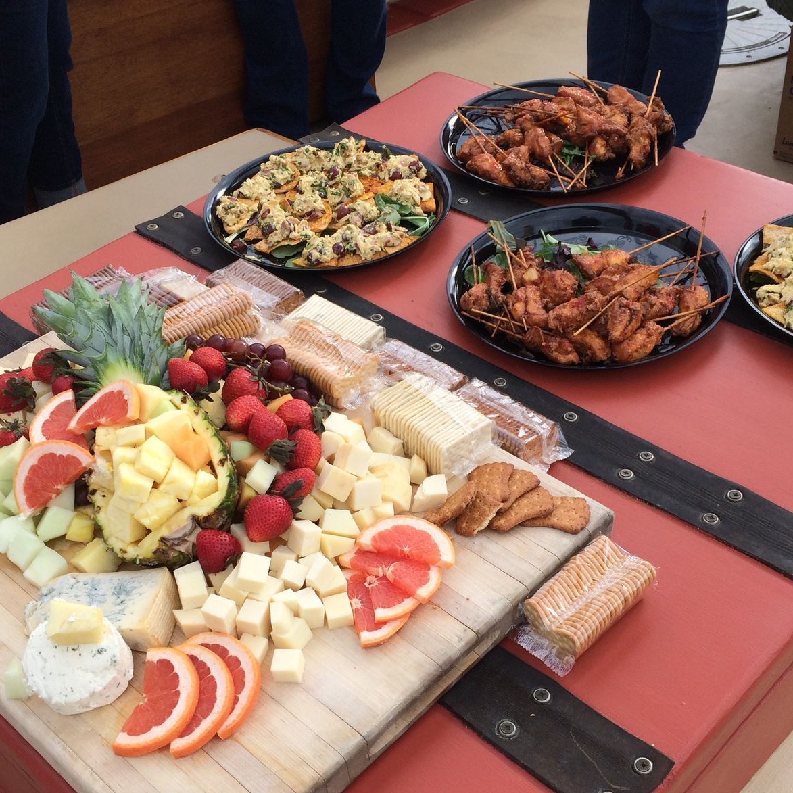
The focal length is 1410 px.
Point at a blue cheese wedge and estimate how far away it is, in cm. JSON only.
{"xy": [117, 602], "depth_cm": 116.3}
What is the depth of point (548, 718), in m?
1.15
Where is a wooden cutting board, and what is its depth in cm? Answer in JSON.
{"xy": [283, 724], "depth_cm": 110.5}
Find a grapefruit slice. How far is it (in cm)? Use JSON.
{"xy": [160, 703], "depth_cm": 110.5}
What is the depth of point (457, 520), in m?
1.25
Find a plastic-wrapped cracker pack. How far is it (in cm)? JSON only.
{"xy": [582, 602], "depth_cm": 119.2}
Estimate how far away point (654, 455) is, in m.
1.37
